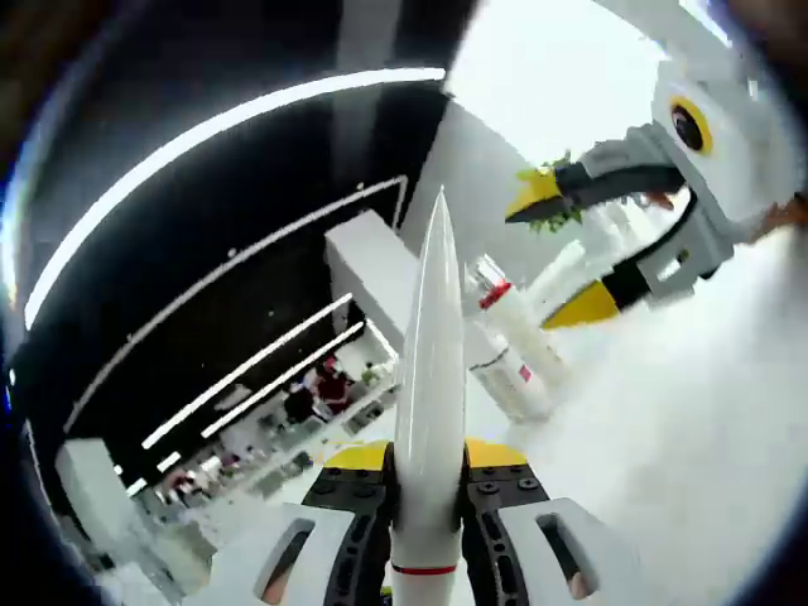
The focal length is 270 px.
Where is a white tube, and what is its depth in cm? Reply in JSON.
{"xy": [431, 422], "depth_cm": 8.6}
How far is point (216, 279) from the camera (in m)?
2.32
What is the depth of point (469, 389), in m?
0.57
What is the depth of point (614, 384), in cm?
21.1
